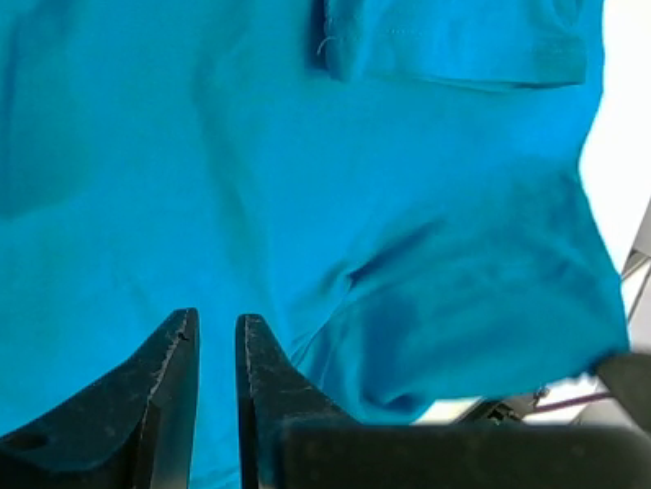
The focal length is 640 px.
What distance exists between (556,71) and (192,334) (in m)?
0.248

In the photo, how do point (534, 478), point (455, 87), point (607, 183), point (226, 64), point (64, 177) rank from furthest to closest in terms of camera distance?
point (607, 183), point (455, 87), point (226, 64), point (64, 177), point (534, 478)

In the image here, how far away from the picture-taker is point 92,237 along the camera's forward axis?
0.608 feet

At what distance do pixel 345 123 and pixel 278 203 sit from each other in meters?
0.040

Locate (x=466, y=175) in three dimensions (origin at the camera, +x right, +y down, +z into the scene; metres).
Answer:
(0.068, -0.034, 0.327)

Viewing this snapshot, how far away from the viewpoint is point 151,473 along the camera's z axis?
8.0 cm

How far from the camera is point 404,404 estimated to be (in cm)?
33.2

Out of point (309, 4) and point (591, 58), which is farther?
point (591, 58)

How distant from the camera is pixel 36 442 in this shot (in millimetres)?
70

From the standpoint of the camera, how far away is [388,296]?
31.6cm

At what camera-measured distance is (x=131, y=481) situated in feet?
0.222

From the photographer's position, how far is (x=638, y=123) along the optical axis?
49.4cm

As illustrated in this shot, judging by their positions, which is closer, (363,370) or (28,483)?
(28,483)

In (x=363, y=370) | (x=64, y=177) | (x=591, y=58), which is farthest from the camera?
(x=591, y=58)

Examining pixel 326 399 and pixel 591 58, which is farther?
pixel 591 58

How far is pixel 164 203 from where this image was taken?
0.200m

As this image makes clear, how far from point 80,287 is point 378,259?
152 millimetres

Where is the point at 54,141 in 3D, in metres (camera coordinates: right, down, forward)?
(-0.072, -0.027, 0.163)

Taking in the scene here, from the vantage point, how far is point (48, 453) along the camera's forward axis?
0.215ft

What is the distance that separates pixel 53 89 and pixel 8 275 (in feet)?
0.177

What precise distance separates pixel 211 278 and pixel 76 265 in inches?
2.25

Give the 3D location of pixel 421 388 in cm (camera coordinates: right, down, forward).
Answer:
(4.6, 7.1, 32.4)

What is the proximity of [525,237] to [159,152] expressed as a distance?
0.236 meters
